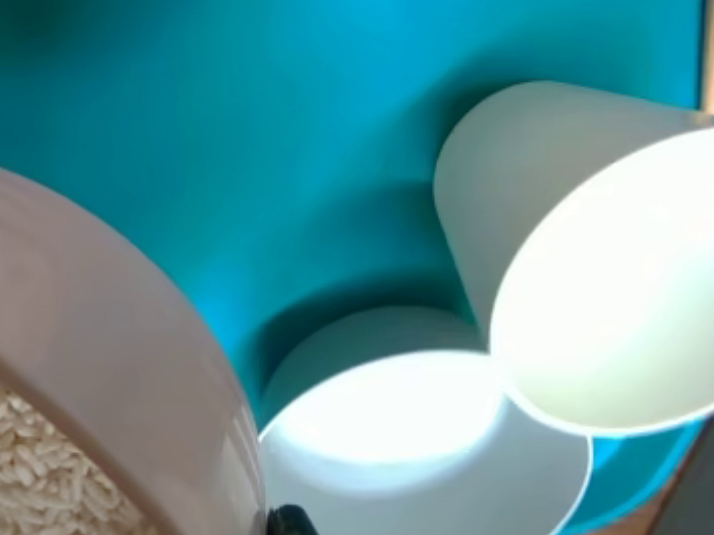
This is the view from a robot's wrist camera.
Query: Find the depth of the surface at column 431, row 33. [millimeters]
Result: 198
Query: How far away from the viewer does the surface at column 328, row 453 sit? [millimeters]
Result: 265
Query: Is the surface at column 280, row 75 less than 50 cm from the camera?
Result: yep
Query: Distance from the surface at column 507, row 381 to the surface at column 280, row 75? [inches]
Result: 4.3
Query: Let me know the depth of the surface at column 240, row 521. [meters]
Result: 0.072
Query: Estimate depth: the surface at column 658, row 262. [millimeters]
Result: 181
